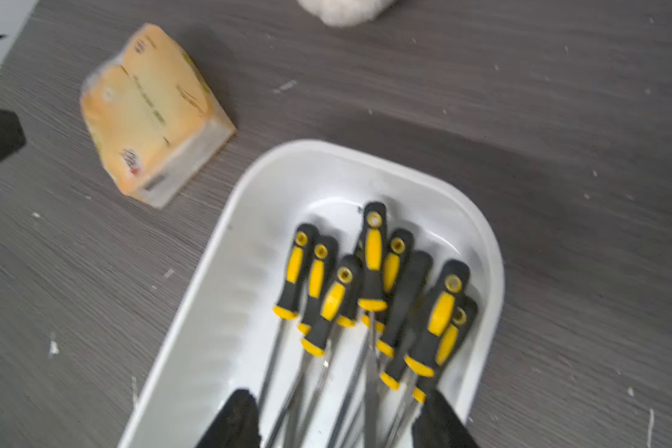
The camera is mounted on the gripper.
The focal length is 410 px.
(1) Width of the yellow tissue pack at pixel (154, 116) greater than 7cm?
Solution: yes
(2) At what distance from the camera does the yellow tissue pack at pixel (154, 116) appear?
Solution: The depth is 0.332m.
